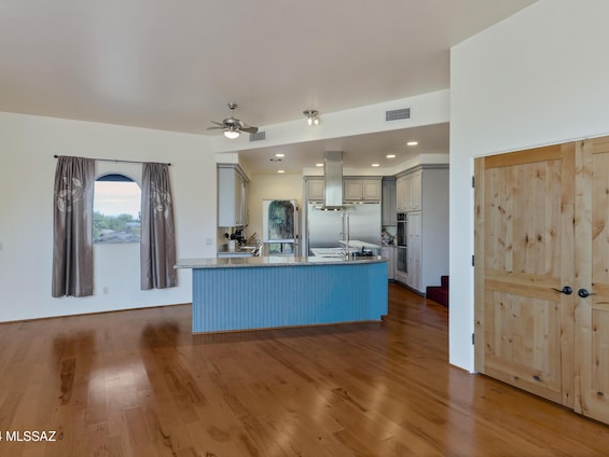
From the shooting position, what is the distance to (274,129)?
544cm

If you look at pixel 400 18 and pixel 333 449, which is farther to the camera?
pixel 400 18

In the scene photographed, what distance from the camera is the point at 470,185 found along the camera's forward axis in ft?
10.3

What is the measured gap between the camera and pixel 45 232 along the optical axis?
508cm

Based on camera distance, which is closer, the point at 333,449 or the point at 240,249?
the point at 333,449

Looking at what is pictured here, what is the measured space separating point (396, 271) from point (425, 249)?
149cm

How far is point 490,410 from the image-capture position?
2.52 meters

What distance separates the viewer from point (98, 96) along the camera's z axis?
4236 mm

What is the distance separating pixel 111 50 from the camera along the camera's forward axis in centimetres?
313

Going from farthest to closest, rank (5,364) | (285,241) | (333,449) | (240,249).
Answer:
(285,241), (240,249), (5,364), (333,449)

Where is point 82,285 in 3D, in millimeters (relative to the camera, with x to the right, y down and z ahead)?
(-3359, 857, 5206)

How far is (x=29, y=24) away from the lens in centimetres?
274

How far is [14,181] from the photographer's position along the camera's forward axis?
4.94 meters

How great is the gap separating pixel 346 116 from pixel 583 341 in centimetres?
363

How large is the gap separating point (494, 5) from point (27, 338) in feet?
19.6

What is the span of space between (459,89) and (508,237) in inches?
57.4

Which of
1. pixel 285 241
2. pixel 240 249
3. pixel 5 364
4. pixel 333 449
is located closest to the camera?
pixel 333 449

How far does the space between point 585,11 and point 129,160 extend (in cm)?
579

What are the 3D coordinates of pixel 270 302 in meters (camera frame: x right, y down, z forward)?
(-0.45, 0.97, 4.50)

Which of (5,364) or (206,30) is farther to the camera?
(5,364)

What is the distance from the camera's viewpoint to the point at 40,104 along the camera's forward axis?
4.52 meters

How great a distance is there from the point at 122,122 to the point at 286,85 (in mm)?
2972

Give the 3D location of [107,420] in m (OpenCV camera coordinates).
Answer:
(-1.39, 1.36, 2.43)
